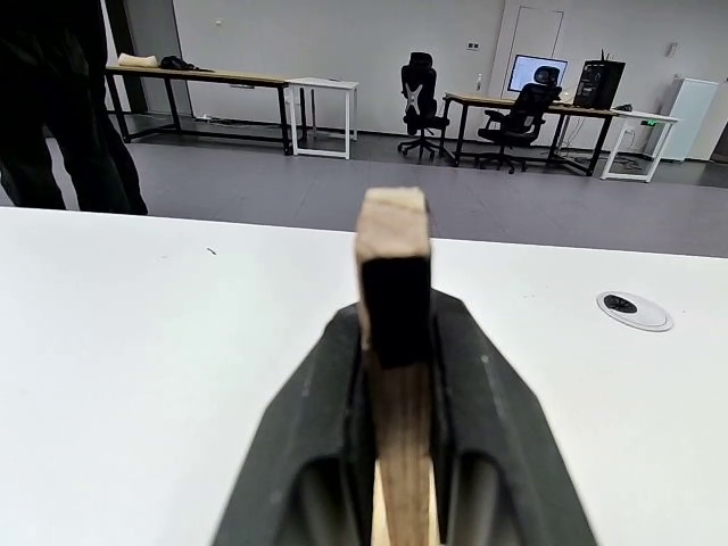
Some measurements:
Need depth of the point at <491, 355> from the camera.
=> Close to 6.7 centimetres.
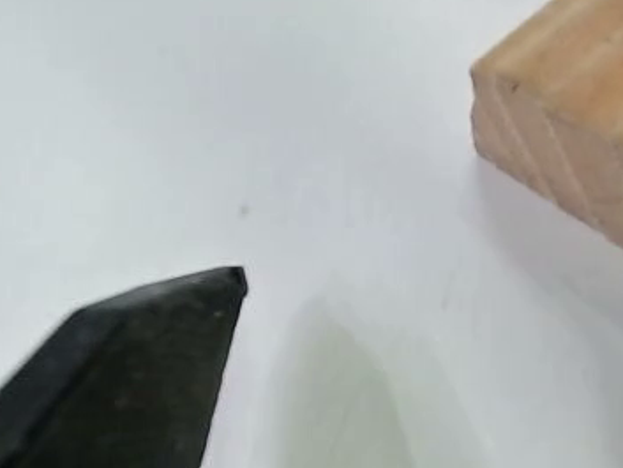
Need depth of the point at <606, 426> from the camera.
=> Close to 8.3 centimetres.
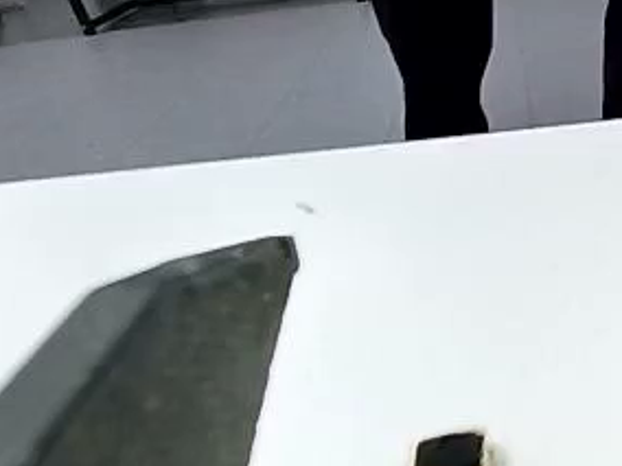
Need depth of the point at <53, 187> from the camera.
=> Close to 57.3 centimetres.
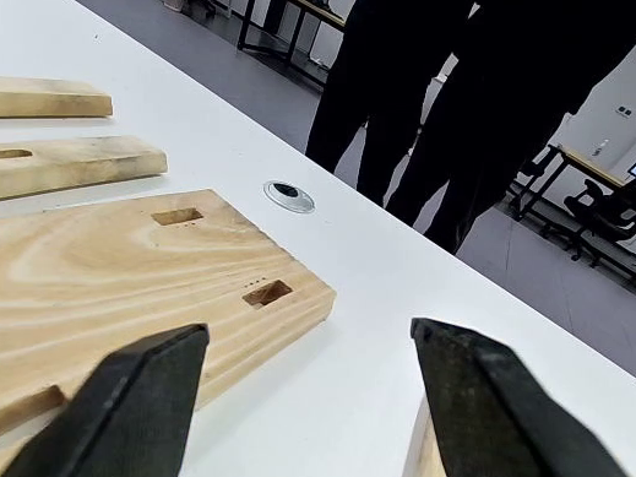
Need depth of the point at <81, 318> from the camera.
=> Close to 15.2 centimetres.
